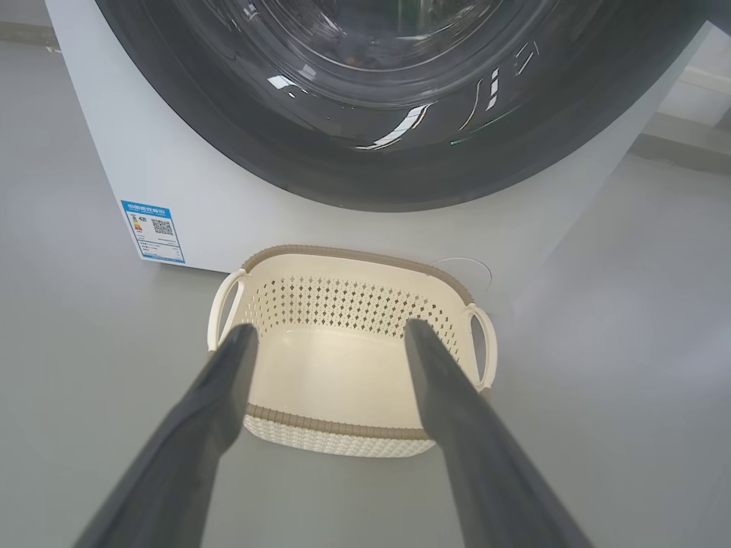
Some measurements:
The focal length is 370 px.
- how much farther the blue energy label at x=153, y=230 is than the glossy black washing machine door at x=387, y=152: 14 cm
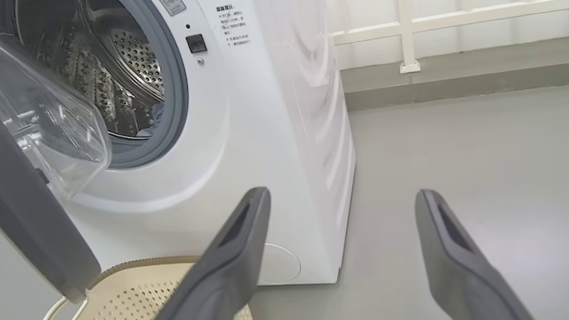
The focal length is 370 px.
- how much farther the white railing at x=528, y=6 is than the surface at x=284, y=230: 40 cm
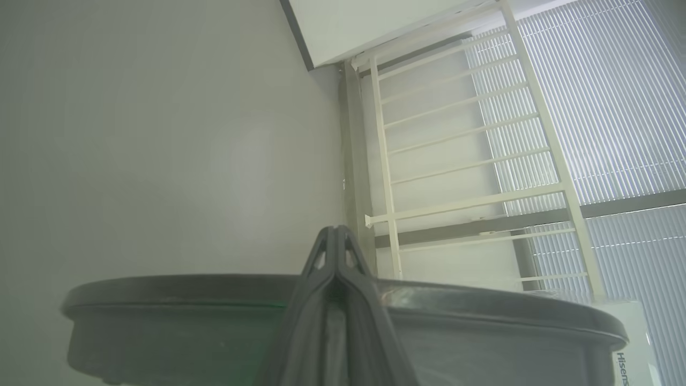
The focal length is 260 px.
- how much farther the surface at x=213, y=230 is than the surface at x=98, y=176: 18 cm
